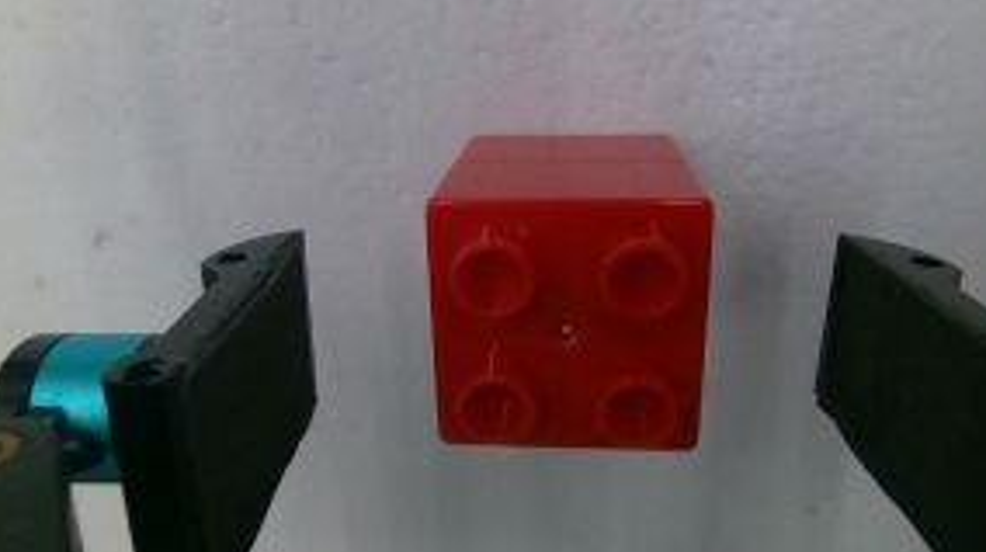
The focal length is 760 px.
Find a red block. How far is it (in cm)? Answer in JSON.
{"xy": [571, 293], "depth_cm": 8.1}
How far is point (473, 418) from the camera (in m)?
0.086
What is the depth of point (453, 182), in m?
0.088
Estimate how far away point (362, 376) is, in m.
0.131
